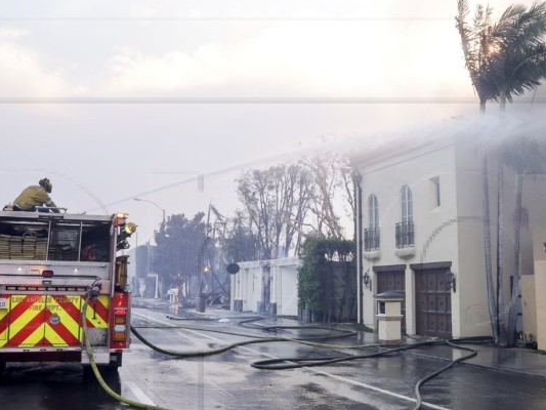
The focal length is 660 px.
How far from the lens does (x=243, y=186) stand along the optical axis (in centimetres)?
4749

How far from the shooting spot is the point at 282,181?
4568 centimetres

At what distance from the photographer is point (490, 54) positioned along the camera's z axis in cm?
1814

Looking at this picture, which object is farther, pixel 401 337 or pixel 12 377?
pixel 401 337

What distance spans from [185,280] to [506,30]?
4914 cm

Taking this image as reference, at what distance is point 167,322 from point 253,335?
858 cm

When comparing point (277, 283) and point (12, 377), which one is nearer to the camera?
point (12, 377)

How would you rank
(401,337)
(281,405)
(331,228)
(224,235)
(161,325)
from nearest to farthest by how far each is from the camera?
(281,405) → (401,337) → (161,325) → (331,228) → (224,235)

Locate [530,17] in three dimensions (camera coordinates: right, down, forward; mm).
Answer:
(6609, -4804, 17558)

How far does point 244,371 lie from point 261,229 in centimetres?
3644

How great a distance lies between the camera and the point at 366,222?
25674mm

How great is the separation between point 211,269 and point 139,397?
41516 mm

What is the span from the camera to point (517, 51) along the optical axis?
17.8 metres

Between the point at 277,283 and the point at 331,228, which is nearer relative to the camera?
the point at 277,283

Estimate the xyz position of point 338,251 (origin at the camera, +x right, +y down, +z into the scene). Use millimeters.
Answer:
(2845, 2038, 28962)

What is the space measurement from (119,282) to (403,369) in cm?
599

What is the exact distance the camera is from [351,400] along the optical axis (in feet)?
29.4

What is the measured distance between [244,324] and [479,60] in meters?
14.7

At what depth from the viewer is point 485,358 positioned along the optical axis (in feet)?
50.1

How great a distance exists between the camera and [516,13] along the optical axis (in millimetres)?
17755

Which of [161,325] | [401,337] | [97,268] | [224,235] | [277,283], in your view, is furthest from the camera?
[224,235]

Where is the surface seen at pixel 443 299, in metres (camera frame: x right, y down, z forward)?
(5.28, 2.95, 20.78)

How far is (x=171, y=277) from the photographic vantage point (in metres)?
75.4
